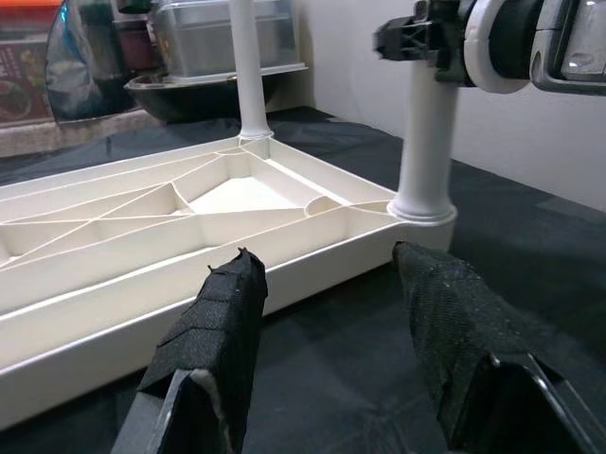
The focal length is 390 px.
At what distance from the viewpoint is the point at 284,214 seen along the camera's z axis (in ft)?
0.947

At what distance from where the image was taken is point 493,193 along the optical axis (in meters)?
0.380

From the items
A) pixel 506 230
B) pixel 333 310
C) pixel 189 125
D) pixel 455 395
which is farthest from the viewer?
pixel 189 125

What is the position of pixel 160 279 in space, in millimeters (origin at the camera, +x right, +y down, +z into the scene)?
(-86, 32, 227)

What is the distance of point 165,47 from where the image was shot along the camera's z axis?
767 millimetres

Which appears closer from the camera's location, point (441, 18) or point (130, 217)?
point (441, 18)

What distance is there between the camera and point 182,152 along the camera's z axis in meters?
0.459

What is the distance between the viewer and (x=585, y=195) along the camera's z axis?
0.387m

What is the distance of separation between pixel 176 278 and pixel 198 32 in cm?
60.0

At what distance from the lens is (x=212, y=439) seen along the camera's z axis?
0.065 m

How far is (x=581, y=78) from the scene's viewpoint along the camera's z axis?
0.508 feet

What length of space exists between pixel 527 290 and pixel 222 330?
237 millimetres

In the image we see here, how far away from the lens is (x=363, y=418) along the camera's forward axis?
0.559ft

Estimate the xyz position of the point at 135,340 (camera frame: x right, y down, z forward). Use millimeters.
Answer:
(-83, 56, 187)

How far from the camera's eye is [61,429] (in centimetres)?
17.8

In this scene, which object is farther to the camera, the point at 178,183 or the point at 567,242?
the point at 178,183

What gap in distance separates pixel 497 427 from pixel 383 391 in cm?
12.8

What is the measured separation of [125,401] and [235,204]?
23.1 centimetres

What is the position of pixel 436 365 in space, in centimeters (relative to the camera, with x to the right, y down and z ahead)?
(2.6, 2.8, 7.6)

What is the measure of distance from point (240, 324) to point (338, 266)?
0.176 meters

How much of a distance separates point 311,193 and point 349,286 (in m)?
0.128

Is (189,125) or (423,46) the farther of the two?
(189,125)

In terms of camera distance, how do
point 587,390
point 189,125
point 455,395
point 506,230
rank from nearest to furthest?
point 455,395, point 587,390, point 506,230, point 189,125
